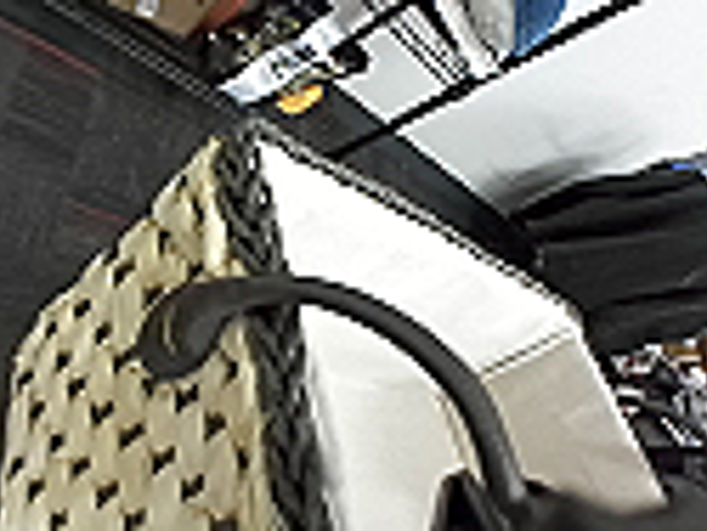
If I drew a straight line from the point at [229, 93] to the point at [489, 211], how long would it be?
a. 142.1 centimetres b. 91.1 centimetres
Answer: a. 142.1 centimetres
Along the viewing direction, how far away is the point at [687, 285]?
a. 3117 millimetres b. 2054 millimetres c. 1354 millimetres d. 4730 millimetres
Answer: c. 1354 millimetres
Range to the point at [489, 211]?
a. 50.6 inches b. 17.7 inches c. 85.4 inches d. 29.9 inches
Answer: c. 85.4 inches
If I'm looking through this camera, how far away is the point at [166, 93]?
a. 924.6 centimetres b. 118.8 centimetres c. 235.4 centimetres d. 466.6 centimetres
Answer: b. 118.8 centimetres
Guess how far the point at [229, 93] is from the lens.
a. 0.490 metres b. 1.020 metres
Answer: b. 1.020 metres
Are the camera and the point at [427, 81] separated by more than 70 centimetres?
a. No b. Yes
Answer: b. Yes
